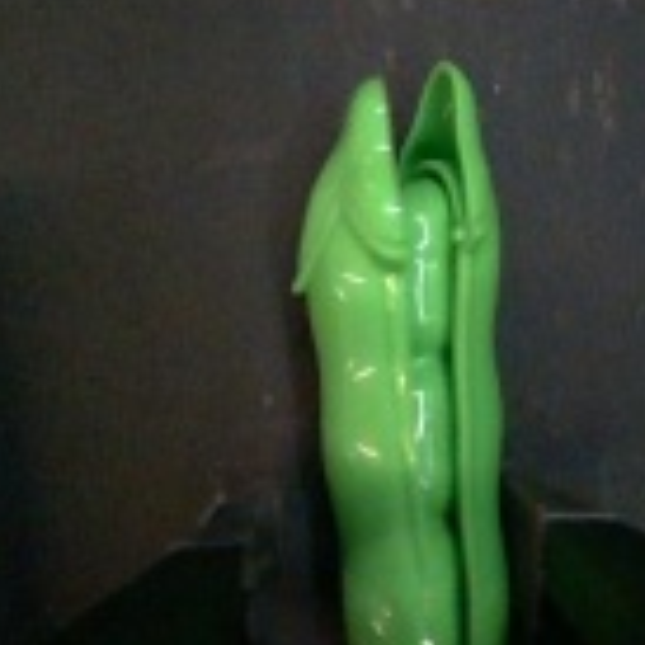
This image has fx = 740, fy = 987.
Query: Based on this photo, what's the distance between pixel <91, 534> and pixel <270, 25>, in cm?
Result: 7.6
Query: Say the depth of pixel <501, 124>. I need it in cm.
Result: 13.3
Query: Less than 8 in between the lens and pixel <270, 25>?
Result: Yep.
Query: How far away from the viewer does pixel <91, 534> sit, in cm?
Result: 13.5
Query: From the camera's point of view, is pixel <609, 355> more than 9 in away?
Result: Nope.
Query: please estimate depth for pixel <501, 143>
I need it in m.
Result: 0.133
